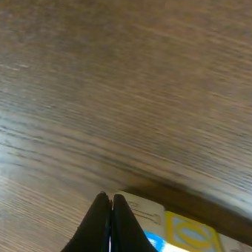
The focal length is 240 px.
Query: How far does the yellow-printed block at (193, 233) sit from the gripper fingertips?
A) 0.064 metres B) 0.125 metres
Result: A
